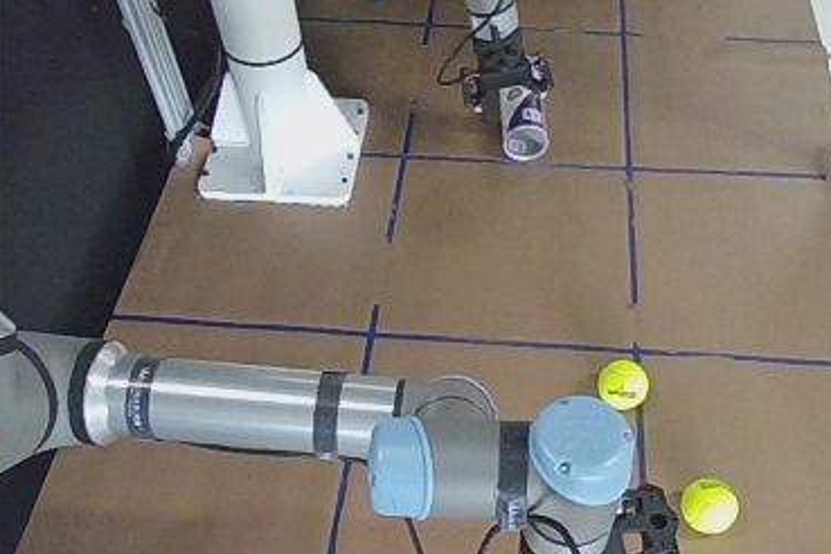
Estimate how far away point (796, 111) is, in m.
1.560
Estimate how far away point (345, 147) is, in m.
1.459
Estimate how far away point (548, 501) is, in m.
0.603
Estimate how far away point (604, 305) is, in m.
1.288
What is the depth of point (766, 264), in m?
1.338
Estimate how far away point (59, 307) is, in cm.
129.8
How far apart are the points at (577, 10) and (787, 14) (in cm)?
43.7
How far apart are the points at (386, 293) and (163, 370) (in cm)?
59.8
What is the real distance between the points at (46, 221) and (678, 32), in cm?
124.5
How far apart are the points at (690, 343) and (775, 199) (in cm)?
36.0
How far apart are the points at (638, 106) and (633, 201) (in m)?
0.255
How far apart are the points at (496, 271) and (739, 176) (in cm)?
48.3
